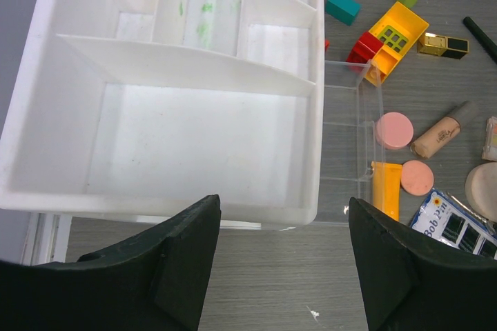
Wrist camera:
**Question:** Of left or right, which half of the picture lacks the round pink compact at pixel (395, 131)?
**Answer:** left

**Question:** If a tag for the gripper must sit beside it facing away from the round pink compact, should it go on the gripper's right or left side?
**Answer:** left

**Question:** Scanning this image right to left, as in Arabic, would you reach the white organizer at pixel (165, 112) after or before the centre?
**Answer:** after

